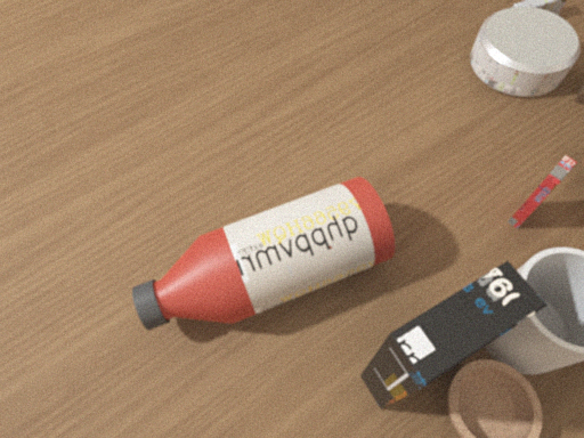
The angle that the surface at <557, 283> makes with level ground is 90°.
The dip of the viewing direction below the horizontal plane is 62°.
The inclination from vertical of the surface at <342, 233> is 63°.
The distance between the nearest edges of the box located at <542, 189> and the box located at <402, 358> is 10.3 cm.
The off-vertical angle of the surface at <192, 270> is 61°.
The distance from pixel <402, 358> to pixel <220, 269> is 12.1 cm.
